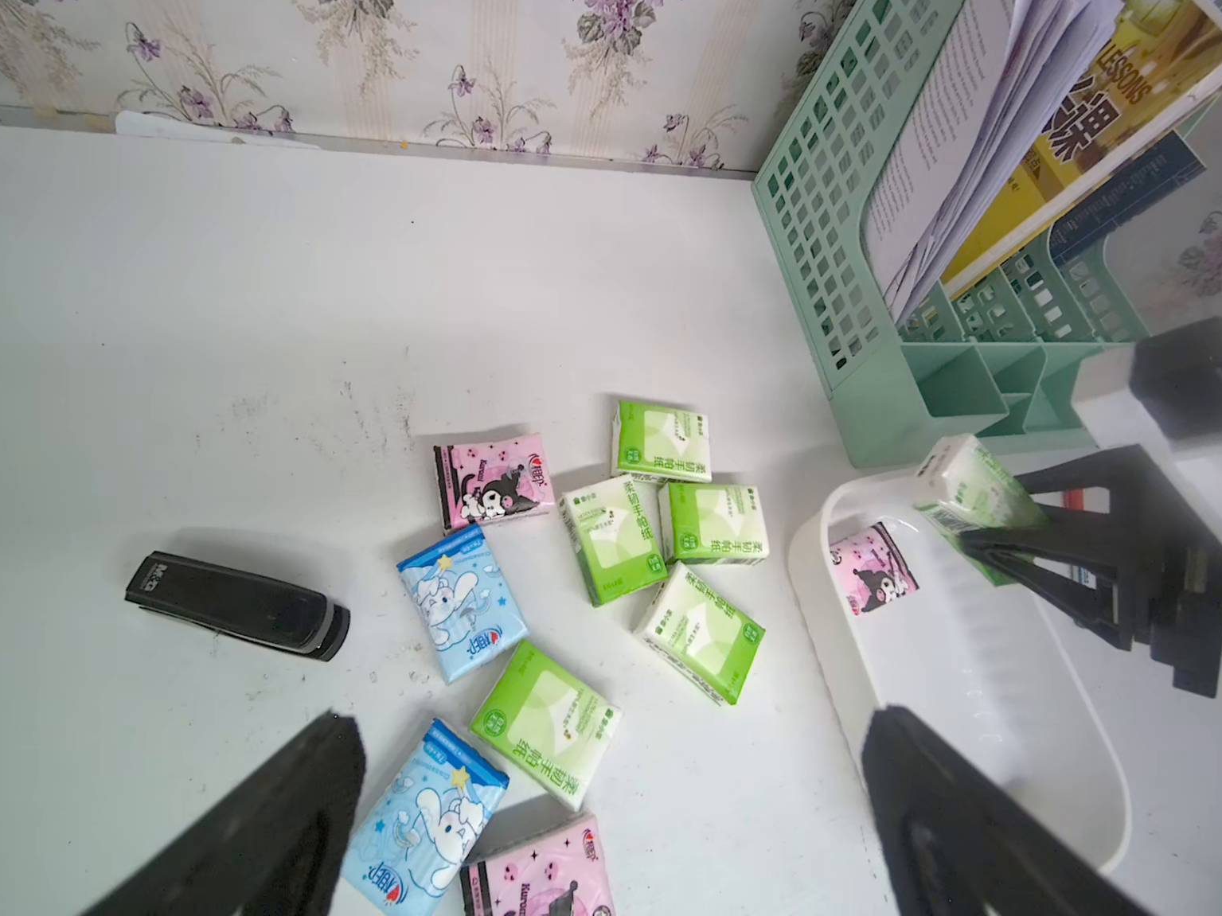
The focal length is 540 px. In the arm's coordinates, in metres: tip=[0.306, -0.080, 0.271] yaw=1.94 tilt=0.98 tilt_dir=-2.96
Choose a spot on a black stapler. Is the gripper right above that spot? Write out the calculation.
Black stapler: at (237, 607)
Where the gripper would land: (501, 735)
Error right in the picture ≈ -0.142 m
Error up in the picture ≈ 0.056 m
Picture right, in the arm's axes = (cos(yaw), sin(yaw)) = (cos(1.94), sin(1.94)) = (-0.361, 0.933)
Picture up, in the arm's axes = (-sin(yaw), cos(yaw)) = (-0.933, -0.361)
Move = error right × picture right + error up × picture up = -0.142 × (-0.361, 0.933) + 0.056 × (-0.933, -0.361) = (-0.001, -0.153) m
New position = tip + move = (0.306, -0.080) + (-0.001, -0.153) = (0.305, -0.233) m
Distance to move = √((-0.001)² + (-0.153)²) = 0.153 m
Lined up (within 0.02 m)? 0.153 ≥ 0.02, so no
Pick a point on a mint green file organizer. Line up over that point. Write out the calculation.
Mint green file organizer: at (897, 316)
Where the gripper would land: (501, 735)
Error right in the picture ≈ 0.279 m
Error up in the picture ≈ 0.277 m
Picture right, in the arm's axes = (cos(yaw), sin(yaw)) = (cos(1.94), sin(1.94)) = (-0.361, 0.933)
Picture up, in the arm's axes = (-sin(yaw), cos(yaw)) = (-0.933, -0.361)
Move = error right × picture right + error up × picture up = 0.279 × (-0.361, 0.933) + 0.277 × (-0.933, -0.361) = (-0.359, 0.160) m
New position = tip + move = (0.306, -0.080) + (-0.359, 0.160) = (-0.053, 0.080) m
Distance to move = √((-0.359)² + 0.160²) = 0.393 m
Lined up to begin with (within 0.02 m)? 0.393 ≥ 0.02, so no
